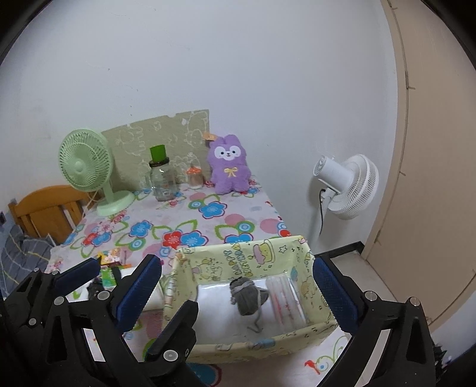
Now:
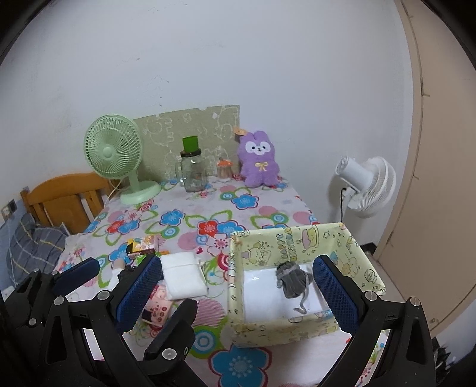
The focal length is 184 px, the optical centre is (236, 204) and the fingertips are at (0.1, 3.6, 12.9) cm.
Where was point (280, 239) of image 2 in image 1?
[229, 255]
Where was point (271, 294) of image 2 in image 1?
[225, 311]
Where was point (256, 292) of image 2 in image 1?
[209, 308]
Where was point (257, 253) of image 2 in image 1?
[207, 269]
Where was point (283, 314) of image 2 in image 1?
[237, 331]
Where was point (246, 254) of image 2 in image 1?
[196, 270]
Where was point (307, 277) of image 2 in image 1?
[259, 294]
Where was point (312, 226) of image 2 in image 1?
[266, 241]
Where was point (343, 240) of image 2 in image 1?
[302, 255]
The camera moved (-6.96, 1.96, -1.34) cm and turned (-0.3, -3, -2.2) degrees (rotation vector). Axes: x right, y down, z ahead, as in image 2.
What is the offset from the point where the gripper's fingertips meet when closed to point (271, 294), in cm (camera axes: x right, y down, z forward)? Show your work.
In image 1: (225, 311)
Lens distortion: too large to triangulate
Estimated depth ≈ 27.3 cm
Right of the camera ≈ 5.8 cm
Down from the camera ≈ 14.9 cm
Offset = (right, down, depth) − fingertips = (5.8, 14.9, 27.3) − (0.1, 3.6, 12.9) = (5.7, 11.3, 14.4) cm
Between the fingers? no
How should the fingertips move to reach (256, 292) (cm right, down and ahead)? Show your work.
In image 1: (209, 308)
Lens distortion: too large to triangulate
Estimated depth ≈ 28.0 cm
Right of the camera ≈ 3.3 cm
Down from the camera ≈ 14.7 cm
Offset = (right, down, depth) − fingertips = (3.3, 14.7, 28.0) − (0.1, 3.6, 12.9) = (3.2, 11.1, 15.1) cm
Between the fingers? no
